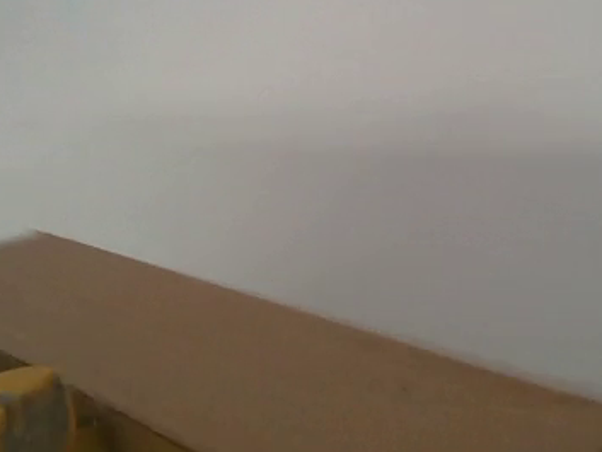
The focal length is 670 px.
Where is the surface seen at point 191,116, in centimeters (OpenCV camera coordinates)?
(-6.1, -6.2, 37.9)

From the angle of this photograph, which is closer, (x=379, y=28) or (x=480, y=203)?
(x=480, y=203)

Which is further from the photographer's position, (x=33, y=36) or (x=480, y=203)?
(x=33, y=36)

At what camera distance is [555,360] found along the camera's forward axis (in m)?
0.231

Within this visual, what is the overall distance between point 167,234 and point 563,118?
198 millimetres

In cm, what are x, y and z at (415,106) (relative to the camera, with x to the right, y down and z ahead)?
(5.4, -5.7, 31.0)

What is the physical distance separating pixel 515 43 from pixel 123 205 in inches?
8.69

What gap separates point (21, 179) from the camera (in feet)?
1.388

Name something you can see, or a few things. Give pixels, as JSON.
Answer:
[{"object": "raised cardboard panel", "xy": [321, 382]}]

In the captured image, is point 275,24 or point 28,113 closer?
point 275,24

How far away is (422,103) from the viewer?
309 millimetres

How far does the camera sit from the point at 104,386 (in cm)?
10.4

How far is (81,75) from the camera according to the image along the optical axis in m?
0.450

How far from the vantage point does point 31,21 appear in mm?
519

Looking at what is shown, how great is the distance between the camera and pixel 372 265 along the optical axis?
28.2 cm

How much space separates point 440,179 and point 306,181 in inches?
2.64

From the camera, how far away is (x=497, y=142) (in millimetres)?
281

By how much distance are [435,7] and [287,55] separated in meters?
0.086
